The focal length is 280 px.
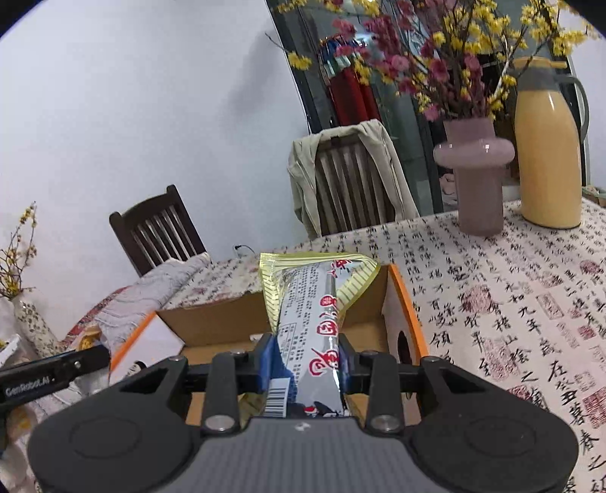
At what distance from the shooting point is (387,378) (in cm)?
7.8

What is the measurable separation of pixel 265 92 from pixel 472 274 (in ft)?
5.866

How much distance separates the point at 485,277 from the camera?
12.78 inches

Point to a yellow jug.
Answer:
(547,151)

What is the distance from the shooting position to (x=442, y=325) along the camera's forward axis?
0.930 feet

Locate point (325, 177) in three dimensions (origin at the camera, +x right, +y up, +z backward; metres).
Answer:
(0.103, 0.452, -1.274)

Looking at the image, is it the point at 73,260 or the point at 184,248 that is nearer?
the point at 73,260

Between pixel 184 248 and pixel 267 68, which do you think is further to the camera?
pixel 267 68

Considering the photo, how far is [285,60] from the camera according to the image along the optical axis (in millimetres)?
1508

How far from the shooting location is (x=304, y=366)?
0.358ft

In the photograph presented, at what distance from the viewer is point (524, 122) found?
0.329 m

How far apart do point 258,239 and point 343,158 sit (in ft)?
2.974

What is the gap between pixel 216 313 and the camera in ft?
1.151

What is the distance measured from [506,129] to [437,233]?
3289mm

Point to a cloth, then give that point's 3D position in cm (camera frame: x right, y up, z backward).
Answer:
(511,288), at (26.4, -1.8, -28.9)

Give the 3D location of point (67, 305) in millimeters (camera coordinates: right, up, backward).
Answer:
(-694, -93, -607)

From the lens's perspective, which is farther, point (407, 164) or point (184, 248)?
point (407, 164)

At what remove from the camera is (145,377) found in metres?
0.074

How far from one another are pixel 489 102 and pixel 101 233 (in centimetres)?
110.9
